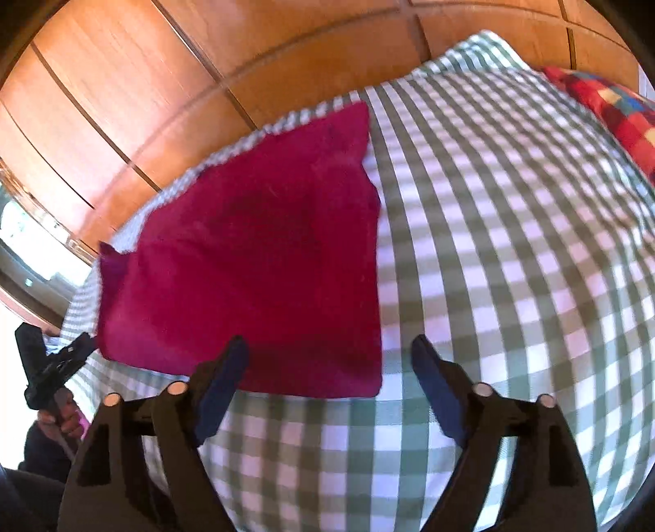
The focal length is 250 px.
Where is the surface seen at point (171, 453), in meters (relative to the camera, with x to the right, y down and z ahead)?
(-0.040, 0.045, 0.045)

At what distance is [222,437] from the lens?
149 millimetres

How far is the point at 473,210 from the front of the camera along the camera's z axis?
15.9cm

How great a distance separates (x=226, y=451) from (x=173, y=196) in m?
0.508

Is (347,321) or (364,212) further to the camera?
(364,212)

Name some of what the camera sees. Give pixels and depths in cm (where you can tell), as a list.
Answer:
- red multicoloured patchwork fabric (610, 111)
- garment (254, 262)
- bright window (25, 229)
- checked cloth (512, 246): 13.4 cm

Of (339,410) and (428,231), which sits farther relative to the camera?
(428,231)

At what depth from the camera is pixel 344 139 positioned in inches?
9.51

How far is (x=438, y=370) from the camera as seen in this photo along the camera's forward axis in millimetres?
81

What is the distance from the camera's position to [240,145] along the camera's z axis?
42.3cm

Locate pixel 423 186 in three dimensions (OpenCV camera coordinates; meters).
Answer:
(0.079, -0.077, 0.188)

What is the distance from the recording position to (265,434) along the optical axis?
140mm

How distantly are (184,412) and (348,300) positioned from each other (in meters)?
0.113

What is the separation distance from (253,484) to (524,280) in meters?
0.216

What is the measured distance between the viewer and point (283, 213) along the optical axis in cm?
20.3

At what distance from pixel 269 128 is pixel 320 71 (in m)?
0.147

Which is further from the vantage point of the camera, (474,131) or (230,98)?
(230,98)

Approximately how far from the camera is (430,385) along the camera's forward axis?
0.282 ft
